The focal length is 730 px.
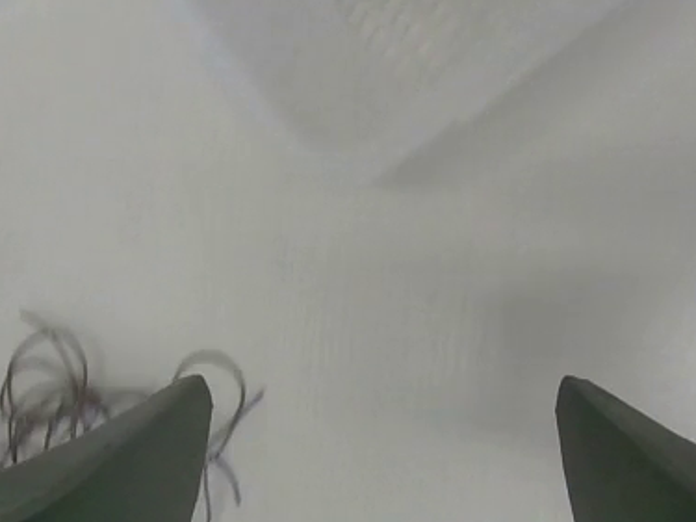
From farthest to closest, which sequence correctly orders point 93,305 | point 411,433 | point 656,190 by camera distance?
point 93,305
point 411,433
point 656,190

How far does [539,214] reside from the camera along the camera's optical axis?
0.335 meters

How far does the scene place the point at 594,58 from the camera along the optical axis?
0.326 meters

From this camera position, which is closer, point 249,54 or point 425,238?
point 425,238

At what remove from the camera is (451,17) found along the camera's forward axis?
1.127ft

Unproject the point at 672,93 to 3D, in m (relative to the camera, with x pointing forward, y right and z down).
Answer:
(0.314, 0.144, -0.074)

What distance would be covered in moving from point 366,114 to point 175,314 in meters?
0.151

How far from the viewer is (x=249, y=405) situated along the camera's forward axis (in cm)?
38.3

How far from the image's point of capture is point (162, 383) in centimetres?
40.1

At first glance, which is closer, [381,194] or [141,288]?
[381,194]

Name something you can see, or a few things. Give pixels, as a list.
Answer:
- cables (39, 381)

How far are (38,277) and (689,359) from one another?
1.177ft

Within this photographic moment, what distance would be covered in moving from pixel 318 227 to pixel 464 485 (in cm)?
14.9

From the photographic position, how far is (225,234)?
393 mm

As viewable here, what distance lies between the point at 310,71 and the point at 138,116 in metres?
0.106

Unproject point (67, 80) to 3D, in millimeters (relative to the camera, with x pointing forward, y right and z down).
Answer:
(429, -161, -104)

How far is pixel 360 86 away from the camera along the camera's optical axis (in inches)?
14.45

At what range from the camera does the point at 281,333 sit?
379 mm
